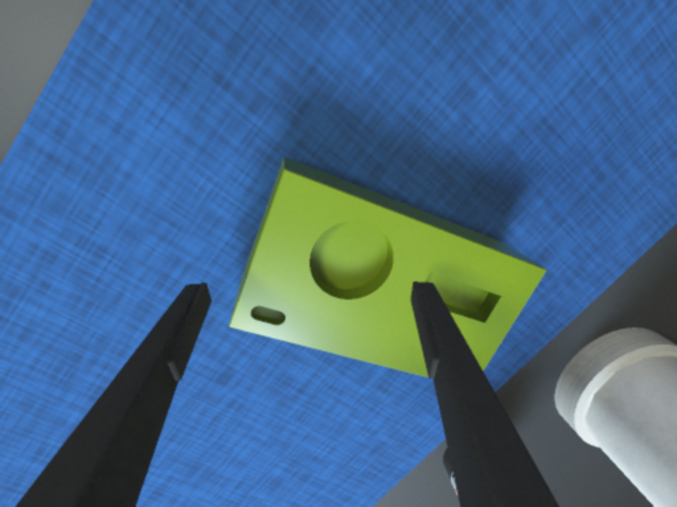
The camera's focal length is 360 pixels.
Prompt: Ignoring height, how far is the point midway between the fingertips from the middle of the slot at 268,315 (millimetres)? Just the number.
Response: 30

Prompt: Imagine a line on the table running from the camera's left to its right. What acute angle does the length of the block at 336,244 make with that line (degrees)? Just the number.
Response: 22

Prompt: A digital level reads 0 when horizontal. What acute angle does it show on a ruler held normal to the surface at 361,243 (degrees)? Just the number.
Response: 90

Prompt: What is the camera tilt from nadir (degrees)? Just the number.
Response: 23

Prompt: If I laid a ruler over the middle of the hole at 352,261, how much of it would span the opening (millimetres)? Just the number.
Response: 37

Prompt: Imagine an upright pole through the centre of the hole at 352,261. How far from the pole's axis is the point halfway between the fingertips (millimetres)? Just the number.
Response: 20

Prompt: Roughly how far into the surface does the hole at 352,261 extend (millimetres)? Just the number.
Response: 11

